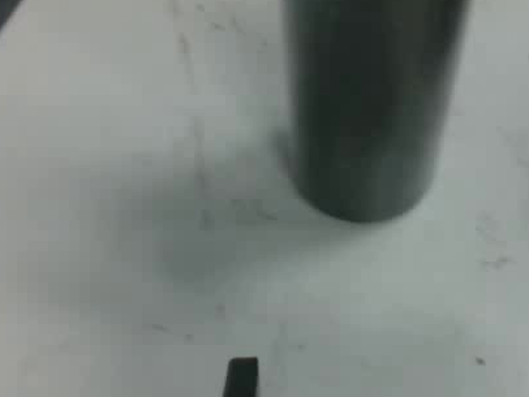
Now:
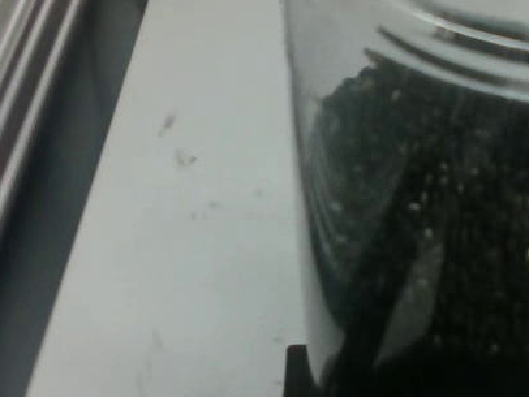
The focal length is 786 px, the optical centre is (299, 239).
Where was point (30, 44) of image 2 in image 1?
out of view
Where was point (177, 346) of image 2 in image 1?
out of view
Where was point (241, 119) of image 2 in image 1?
out of view
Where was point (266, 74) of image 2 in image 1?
out of view
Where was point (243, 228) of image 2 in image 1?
out of view
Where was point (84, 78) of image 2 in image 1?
out of view
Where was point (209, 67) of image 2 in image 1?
out of view
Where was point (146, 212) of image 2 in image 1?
out of view
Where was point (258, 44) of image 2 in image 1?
out of view
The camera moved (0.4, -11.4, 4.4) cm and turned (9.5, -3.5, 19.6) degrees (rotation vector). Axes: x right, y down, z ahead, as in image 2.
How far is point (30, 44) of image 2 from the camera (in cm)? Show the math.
Match in image 1: out of view, so can't triangulate
Depth ≈ 68.9 cm
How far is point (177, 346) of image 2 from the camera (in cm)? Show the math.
Match in image 1: out of view, so can't triangulate
Depth ≈ 39.9 cm
